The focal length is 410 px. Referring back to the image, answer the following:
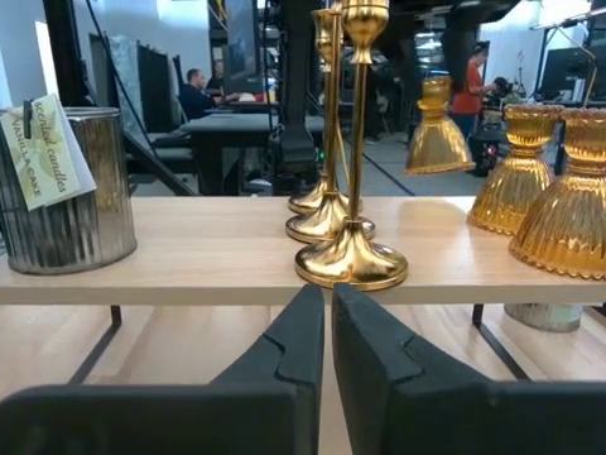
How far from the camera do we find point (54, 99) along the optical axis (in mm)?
214

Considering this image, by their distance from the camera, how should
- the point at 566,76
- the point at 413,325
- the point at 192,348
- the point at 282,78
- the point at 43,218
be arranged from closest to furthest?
1. the point at 43,218
2. the point at 192,348
3. the point at 413,325
4. the point at 282,78
5. the point at 566,76

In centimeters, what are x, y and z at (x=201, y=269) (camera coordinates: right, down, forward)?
(-6.2, 2.6, 24.7)

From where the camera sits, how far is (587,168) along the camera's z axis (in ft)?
0.802

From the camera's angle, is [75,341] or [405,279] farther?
[75,341]

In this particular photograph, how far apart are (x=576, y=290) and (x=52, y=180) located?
29.6 cm

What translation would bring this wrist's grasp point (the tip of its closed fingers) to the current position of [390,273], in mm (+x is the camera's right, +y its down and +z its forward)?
(42, 7, 122)

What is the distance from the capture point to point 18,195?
223 millimetres

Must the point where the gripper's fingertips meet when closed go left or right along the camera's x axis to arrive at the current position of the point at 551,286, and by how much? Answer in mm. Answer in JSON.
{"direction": "right", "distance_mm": 131}

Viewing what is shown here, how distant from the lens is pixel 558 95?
3.897 meters

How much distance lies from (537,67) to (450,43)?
4.616 meters

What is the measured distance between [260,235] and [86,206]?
11.9 centimetres

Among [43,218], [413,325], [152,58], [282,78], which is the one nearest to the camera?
[43,218]

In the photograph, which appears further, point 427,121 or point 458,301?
point 427,121

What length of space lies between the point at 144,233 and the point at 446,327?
0.333 m

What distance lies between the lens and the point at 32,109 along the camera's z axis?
213 millimetres

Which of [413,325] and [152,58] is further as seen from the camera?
[152,58]

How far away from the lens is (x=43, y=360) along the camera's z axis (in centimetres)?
38.7

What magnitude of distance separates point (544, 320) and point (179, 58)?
17.821 feet

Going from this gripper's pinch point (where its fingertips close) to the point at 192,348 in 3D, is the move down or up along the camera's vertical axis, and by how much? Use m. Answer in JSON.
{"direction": "down", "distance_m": 0.104}

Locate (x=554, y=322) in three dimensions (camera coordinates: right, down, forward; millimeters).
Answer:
(274, 104, 452)

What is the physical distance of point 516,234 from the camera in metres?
0.281

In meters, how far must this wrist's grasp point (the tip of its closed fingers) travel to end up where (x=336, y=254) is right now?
0.124

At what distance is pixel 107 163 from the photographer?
23.9cm

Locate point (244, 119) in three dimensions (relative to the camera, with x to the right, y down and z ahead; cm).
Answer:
(-18.6, -34.1, 129.3)

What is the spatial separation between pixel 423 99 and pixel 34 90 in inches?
216.71

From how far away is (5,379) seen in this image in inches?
14.22
